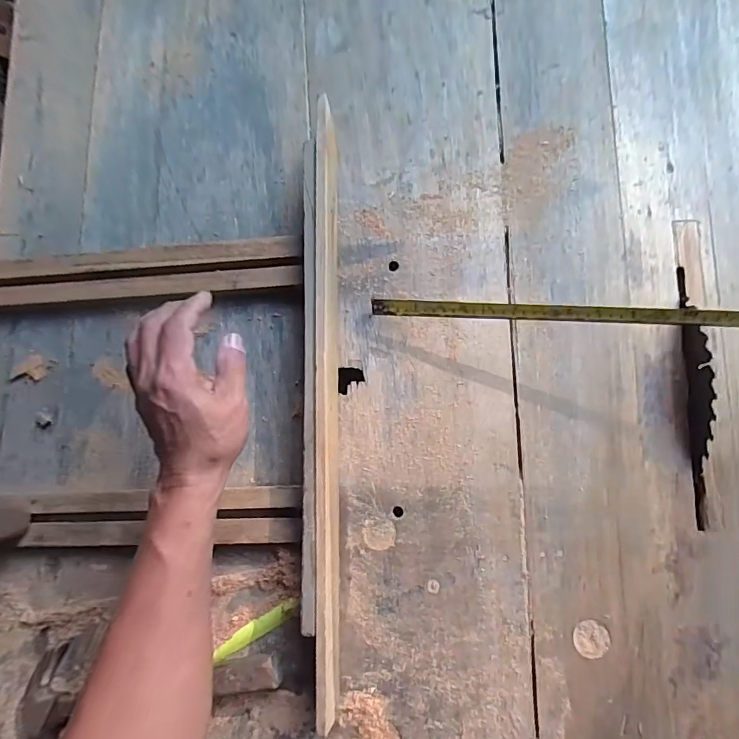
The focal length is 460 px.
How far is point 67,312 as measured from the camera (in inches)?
22.92

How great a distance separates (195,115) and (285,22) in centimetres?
15.8

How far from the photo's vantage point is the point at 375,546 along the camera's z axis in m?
0.458

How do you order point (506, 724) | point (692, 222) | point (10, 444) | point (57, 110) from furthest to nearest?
point (57, 110) > point (10, 444) > point (692, 222) > point (506, 724)

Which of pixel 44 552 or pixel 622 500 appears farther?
pixel 44 552

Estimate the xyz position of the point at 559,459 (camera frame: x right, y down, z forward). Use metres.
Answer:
(0.194, 0.093, 0.445)

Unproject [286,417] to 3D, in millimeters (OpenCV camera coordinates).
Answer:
(-87, 56, 504)

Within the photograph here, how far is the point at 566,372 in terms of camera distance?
465 mm

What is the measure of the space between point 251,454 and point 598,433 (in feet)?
1.195

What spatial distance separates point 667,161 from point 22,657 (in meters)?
0.892

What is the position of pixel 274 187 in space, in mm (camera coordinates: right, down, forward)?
(-105, -203, 570)

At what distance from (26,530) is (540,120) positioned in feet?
2.404

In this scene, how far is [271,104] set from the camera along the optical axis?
59.1 centimetres

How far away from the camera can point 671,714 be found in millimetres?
375

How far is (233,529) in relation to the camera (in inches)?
18.41

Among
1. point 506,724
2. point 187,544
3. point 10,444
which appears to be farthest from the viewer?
point 10,444

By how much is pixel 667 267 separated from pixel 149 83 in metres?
0.645

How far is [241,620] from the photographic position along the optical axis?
1.526 feet

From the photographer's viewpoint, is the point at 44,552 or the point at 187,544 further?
the point at 44,552

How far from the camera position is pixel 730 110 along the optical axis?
0.509 m

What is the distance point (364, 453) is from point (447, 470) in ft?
0.292

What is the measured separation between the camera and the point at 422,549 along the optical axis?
1.473ft

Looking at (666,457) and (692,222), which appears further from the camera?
(692,222)
